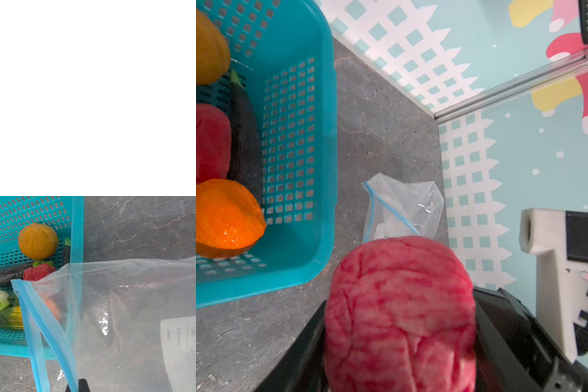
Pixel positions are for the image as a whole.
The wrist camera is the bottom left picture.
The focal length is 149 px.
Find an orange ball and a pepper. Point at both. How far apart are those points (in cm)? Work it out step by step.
Orange ball: pixel (38, 240), depth ~ 27.6 cm
Pepper: pixel (38, 273), depth ~ 25.7 cm
Gap across the image ~ 6.0 cm
Depth gap = 27.6 - 25.7 = 1.9 cm
Total distance = sqrt(gap across the image**2 + depth gap**2) = sqrt(6.0**2 + 1.9**2) = 6.3 cm
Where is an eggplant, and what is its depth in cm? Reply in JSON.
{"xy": [7, 275], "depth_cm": 31.7}
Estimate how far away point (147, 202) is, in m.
0.272
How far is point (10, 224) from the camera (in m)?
0.319
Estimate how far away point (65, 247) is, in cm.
29.2
